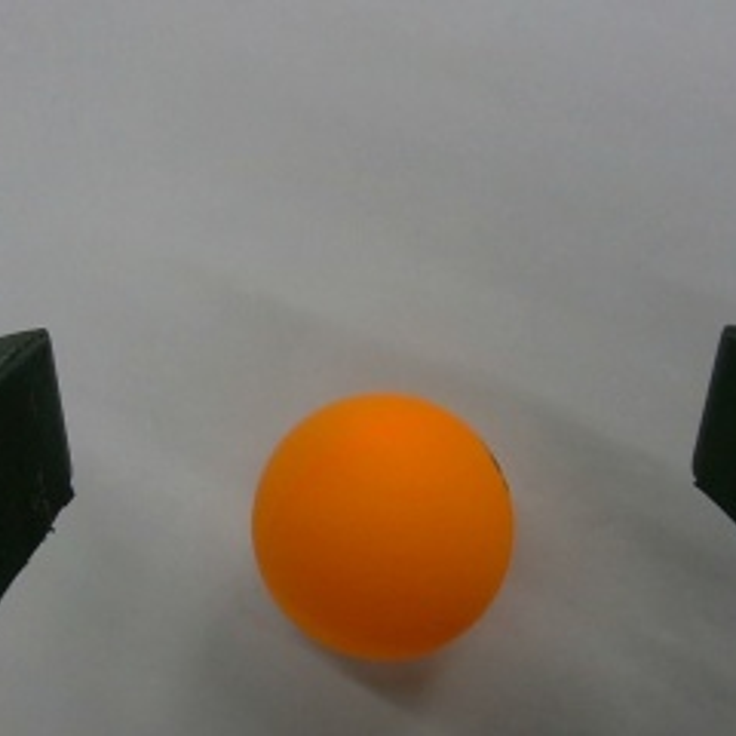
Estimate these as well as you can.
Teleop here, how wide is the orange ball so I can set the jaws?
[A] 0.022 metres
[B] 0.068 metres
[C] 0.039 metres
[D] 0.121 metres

[C]

